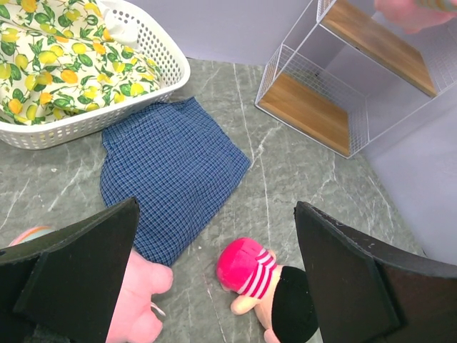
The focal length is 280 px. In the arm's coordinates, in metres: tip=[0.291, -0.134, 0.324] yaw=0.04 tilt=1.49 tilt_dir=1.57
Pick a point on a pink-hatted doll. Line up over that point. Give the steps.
Pink-hatted doll: at (272, 289)
Spot straight below the gripper: (139, 289)
Offset right in the picture ≈ 0.190 m
Offset up in the picture ≈ 0.021 m
Picture right, in the arm's axes = (cos(yaw), sin(yaw)) = (cos(0.04), sin(0.04)) = (0.999, 0.040)
Picture up, in the arm's axes = (-sin(yaw), cos(yaw)) = (-0.040, 0.999)
Move = offset right × picture right + offset up × picture up = 0.190 × (0.999, 0.040) + 0.021 × (-0.040, 0.999) = (0.189, 0.029) m
Goal = tip + move = (0.291, -0.134) + (0.189, 0.029) = (0.480, -0.105) m
Length of the move = √(0.189² + 0.029²) = 0.191 m
Lined up to begin with (within 0.02 m)? 0.191 ≥ 0.02, so no
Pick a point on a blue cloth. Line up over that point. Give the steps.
Blue cloth: at (172, 158)
Spot straight below the gripper: (139, 289)
Offset right in the picture ≈ 0.019 m
Offset up in the picture ≈ 0.211 m
Picture right, in the arm's axes = (cos(yaw), sin(yaw)) = (cos(0.04), sin(0.04)) = (0.999, 0.040)
Picture up, in the arm's axes = (-sin(yaw), cos(yaw)) = (-0.040, 0.999)
Move = offset right × picture right + offset up × picture up = 0.019 × (0.999, 0.040) + 0.211 × (-0.040, 0.999) = (0.011, 0.212) m
Goal = tip + move = (0.291, -0.134) + (0.011, 0.212) = (0.302, 0.078) m
Length of the move = √(0.011² + 0.212²) = 0.212 m
Lined up to begin with (within 0.02 m)? 0.212 ≥ 0.02, so no
